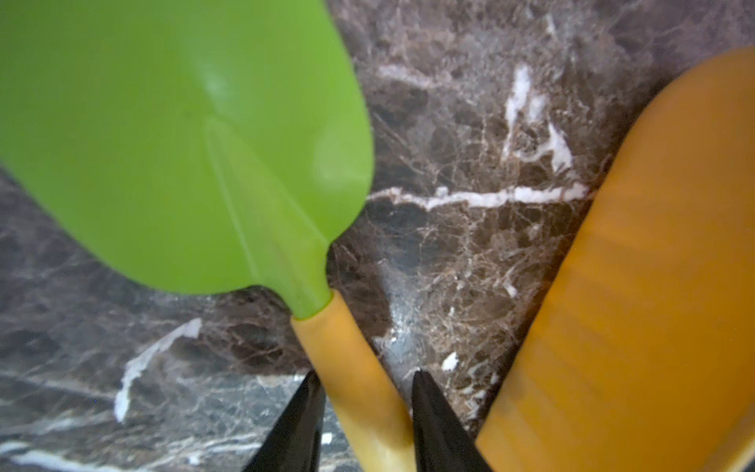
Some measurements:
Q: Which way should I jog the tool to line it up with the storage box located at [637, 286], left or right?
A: right
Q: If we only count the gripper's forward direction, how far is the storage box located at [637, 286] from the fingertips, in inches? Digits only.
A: 0.3
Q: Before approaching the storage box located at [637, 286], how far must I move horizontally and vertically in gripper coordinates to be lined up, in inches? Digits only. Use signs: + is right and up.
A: (3.5, 1.4)
